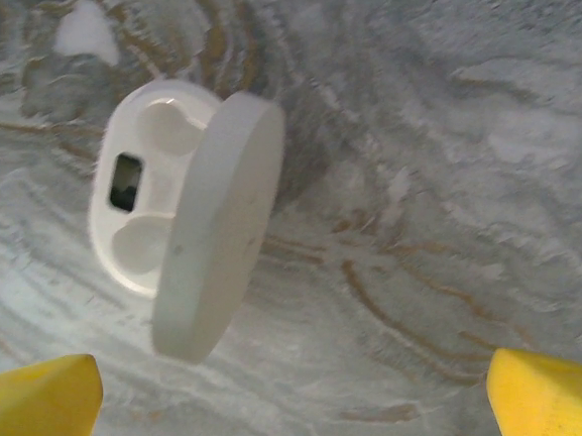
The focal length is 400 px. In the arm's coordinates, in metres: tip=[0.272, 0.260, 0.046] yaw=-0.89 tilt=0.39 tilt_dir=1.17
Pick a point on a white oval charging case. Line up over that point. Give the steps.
White oval charging case: pixel (201, 156)
Where the gripper would land: (312, 326)
Offset right in the picture ~ -0.011 m
Offset up in the picture ~ 0.049 m
Picture right, in the arm's axes = (cos(yaw), sin(yaw)) = (cos(-0.89), sin(-0.89)) = (0.629, -0.777)
Picture up, in the arm's axes = (-sin(yaw), cos(yaw)) = (0.777, 0.629)
Move = offset right * picture right + offset up * picture up = -0.011 * (0.629, -0.777) + 0.049 * (0.777, 0.629) = (0.031, 0.039) m
New position = tip + move = (0.272, 0.260) + (0.031, 0.039) = (0.303, 0.299) m
Length of the move = sqrt(0.031**2 + 0.039**2) = 0.050 m
Lined up already (within 0.02 m)? 0.050 >= 0.02, so no
